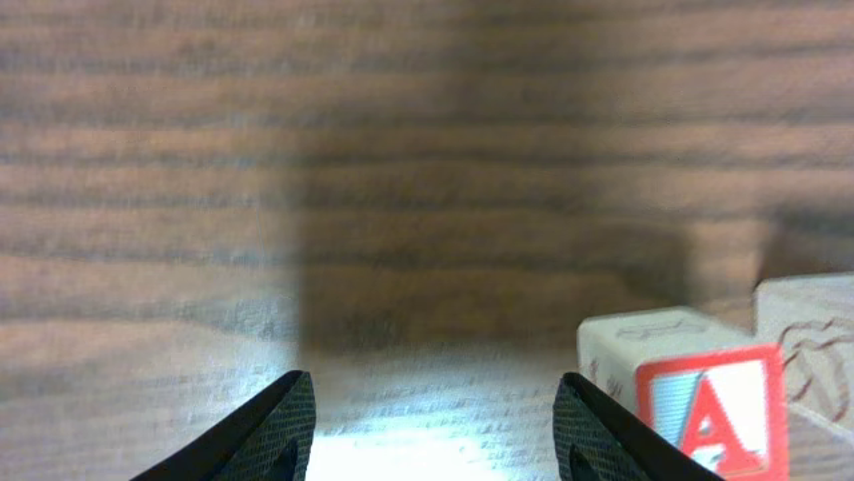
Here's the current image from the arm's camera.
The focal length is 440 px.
how far to the red-lettered block at (x=689, y=373) from gripper tips in each direction
No need to be exact. Answer: right: 5 cm / up: 1 cm / back: 1 cm
